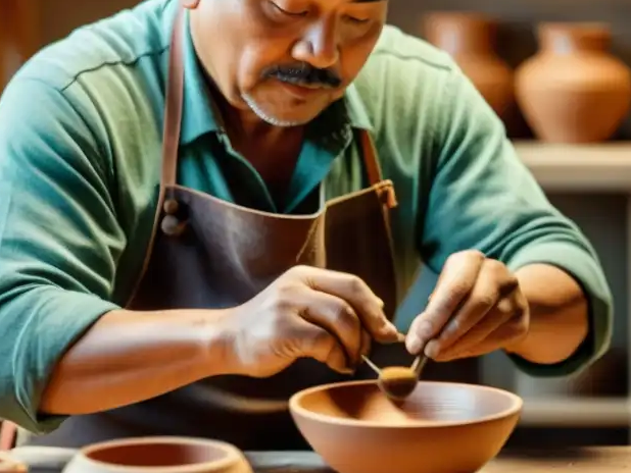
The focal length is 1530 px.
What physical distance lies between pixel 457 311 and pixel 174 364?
1.24ft

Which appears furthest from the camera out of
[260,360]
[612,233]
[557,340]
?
[612,233]

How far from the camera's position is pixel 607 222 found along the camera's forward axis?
459cm

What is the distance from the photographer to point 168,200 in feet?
7.82

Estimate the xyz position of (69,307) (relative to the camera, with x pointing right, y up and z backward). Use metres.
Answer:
(-0.32, -0.09, -2.03)

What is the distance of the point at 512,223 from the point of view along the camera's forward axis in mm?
2499

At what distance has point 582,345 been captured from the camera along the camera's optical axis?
2.36m

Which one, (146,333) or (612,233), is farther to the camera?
(612,233)

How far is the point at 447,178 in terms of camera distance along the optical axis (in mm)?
2607

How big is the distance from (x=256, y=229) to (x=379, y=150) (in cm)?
31

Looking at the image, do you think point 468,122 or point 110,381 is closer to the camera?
point 110,381

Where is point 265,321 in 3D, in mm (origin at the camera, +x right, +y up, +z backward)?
(-61, -106, -1914)

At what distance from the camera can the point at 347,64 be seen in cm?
223

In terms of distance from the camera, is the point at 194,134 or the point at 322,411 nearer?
the point at 322,411

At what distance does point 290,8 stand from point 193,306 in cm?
54

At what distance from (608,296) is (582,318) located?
0.32 ft

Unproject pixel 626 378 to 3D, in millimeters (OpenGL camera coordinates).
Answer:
(880, -404, -4315)

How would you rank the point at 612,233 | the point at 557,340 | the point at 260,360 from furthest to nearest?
the point at 612,233 → the point at 557,340 → the point at 260,360

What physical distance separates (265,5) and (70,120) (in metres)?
0.34

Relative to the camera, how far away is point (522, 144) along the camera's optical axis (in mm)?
4298

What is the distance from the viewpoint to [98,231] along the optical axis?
2221 millimetres

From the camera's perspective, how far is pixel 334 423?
1.80 m

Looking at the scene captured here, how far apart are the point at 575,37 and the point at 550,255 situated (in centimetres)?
194
